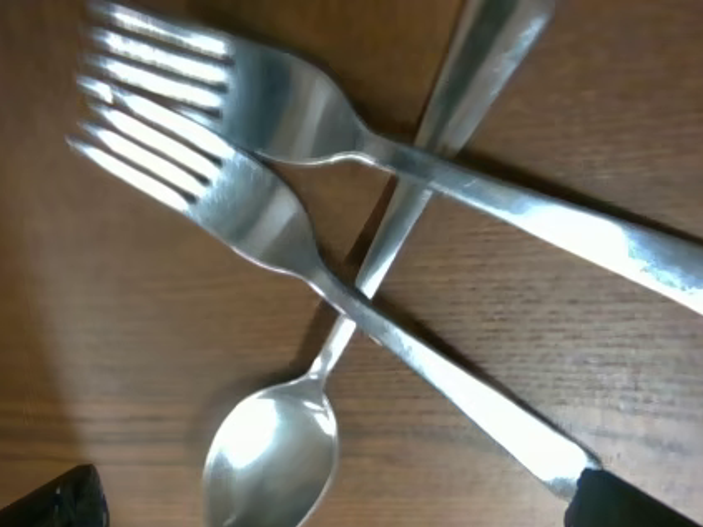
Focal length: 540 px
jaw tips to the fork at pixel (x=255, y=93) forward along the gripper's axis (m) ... 0.079
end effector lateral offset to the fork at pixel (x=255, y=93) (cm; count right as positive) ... -2.2
